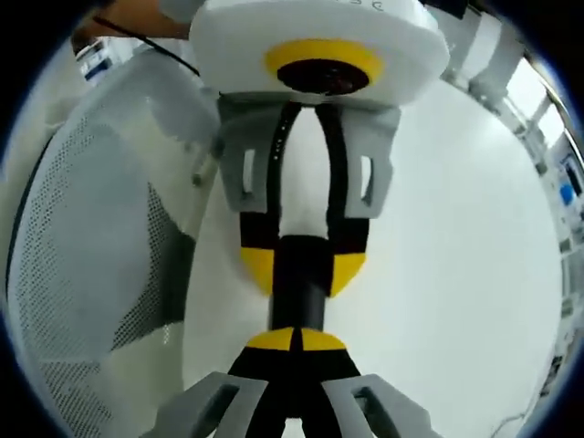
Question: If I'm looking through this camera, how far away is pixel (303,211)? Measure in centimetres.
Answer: 18.4 centimetres.

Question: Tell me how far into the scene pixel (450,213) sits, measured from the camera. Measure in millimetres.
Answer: 188 millimetres.

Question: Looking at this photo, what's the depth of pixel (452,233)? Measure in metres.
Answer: 0.180 metres.

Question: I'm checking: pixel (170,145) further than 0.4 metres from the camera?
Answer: Yes.

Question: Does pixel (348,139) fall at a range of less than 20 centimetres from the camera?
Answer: Yes.

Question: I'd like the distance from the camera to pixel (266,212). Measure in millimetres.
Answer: 108 millimetres.

